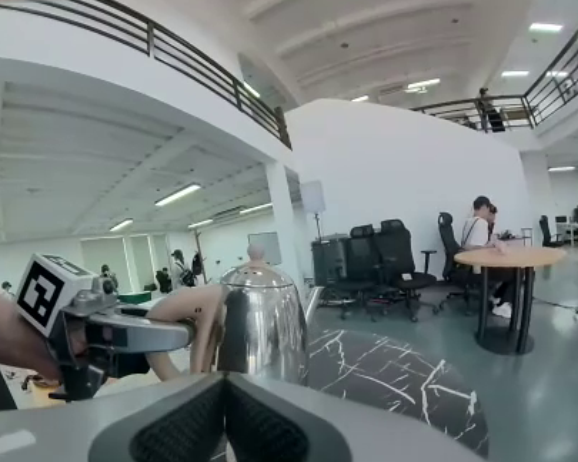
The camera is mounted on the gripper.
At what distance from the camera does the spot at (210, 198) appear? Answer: 4.68 m
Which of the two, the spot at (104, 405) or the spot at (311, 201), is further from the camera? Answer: the spot at (311, 201)
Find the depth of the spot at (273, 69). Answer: 4.31 m
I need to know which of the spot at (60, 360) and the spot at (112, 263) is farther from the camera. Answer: the spot at (112, 263)
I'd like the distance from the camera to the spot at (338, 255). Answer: 3.28 m
